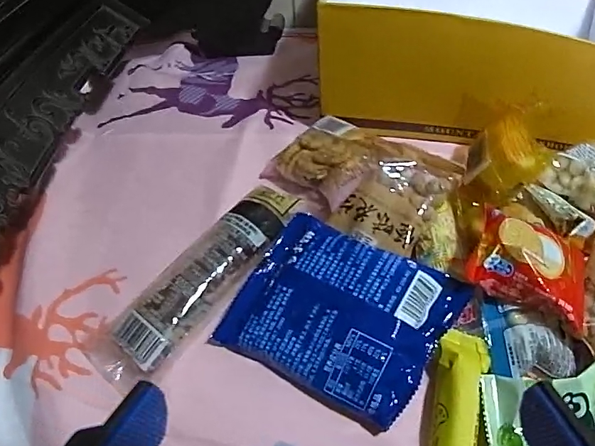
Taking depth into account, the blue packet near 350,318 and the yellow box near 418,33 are 209 millimetres apart.
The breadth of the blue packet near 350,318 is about 112 millimetres.
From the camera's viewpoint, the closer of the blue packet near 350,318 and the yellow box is the blue packet.
